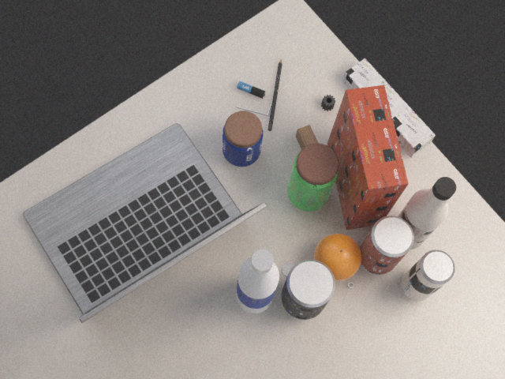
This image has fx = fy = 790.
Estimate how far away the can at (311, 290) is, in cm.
118.5
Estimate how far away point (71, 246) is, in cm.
128.4
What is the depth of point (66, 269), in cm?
127.2
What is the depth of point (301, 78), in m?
1.420
